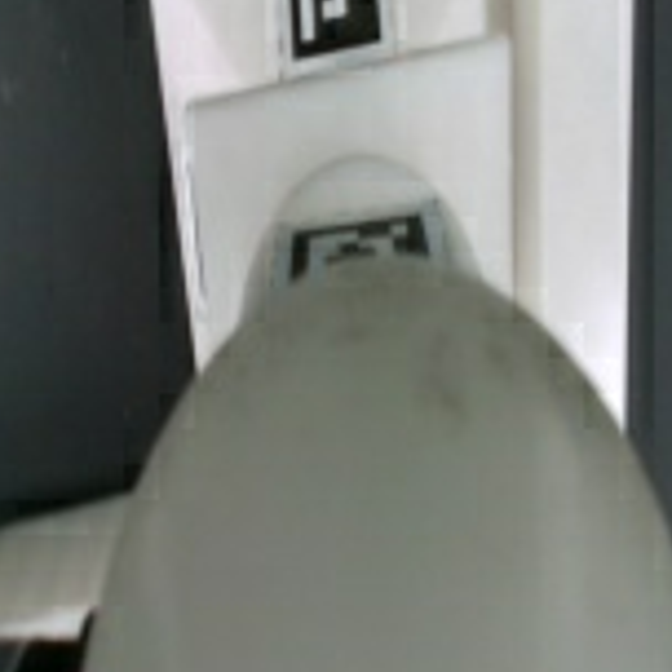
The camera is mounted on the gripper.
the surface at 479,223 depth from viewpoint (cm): 12.7
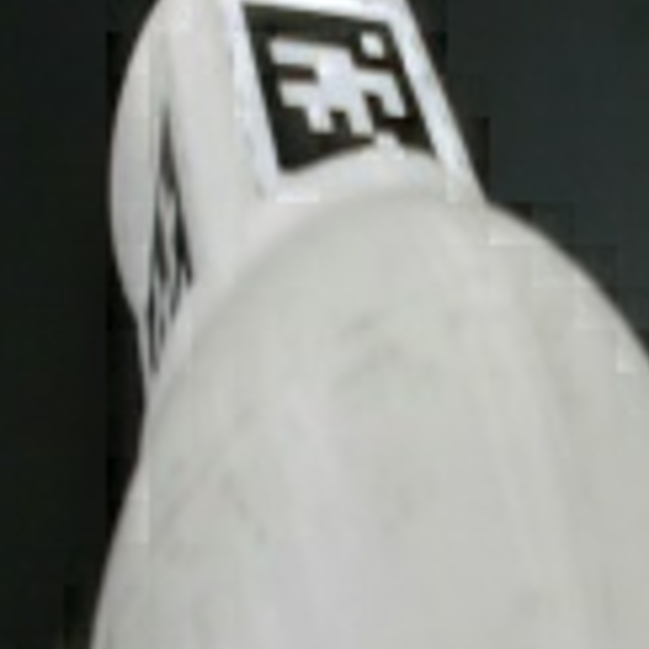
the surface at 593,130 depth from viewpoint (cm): 17.1
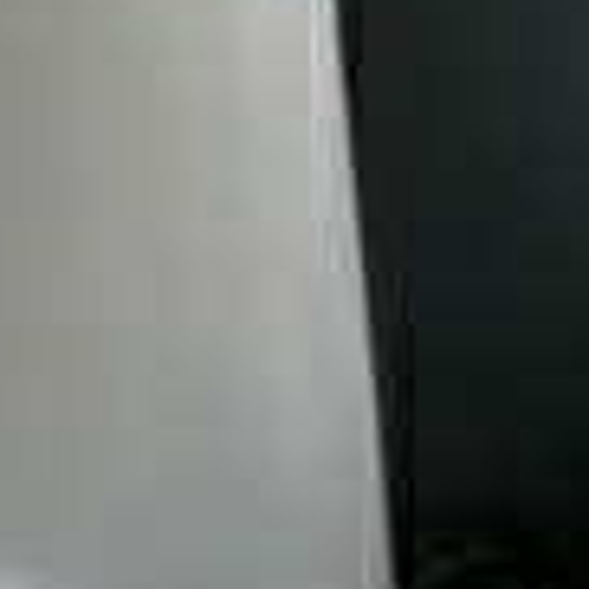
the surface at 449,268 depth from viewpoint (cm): 46.3
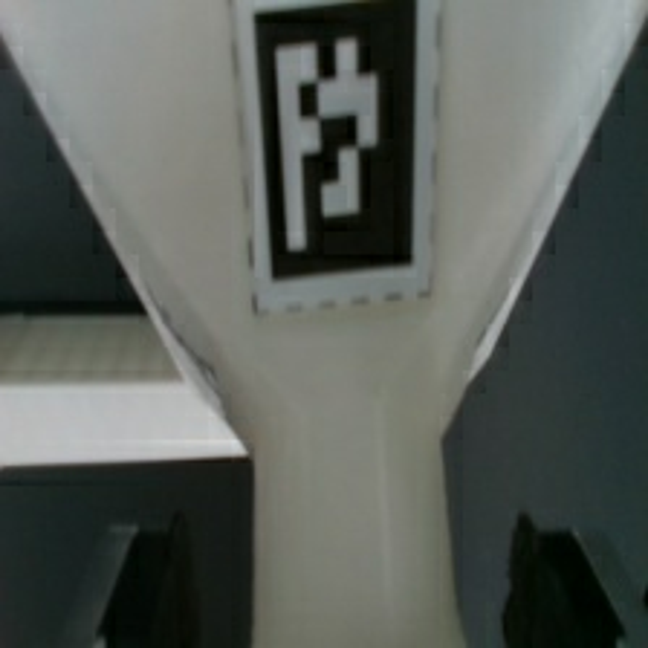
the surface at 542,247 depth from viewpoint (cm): 20.5
